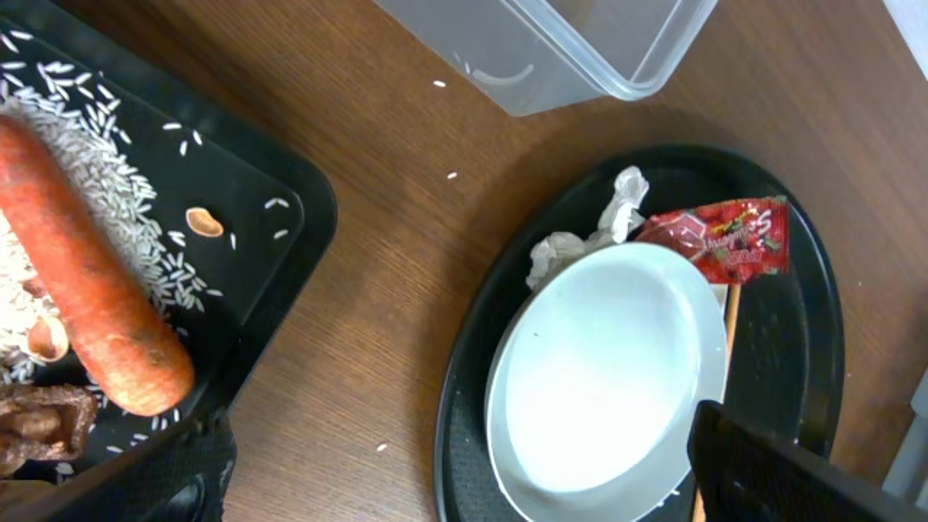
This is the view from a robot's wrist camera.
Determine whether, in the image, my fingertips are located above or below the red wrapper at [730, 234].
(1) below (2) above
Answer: 1
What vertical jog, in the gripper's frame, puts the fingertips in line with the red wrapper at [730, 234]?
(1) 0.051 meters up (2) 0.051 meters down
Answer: 2
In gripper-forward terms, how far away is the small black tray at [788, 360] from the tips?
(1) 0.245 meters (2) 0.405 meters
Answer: 1
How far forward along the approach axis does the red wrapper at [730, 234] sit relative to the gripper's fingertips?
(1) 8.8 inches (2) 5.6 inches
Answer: 1
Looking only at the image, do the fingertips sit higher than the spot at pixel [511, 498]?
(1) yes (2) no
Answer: 1
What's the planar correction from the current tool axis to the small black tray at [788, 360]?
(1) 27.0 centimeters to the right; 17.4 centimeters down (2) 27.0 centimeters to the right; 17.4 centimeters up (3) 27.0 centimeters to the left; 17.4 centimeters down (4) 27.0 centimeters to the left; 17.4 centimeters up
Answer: 1
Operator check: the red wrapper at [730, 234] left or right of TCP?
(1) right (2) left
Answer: 1
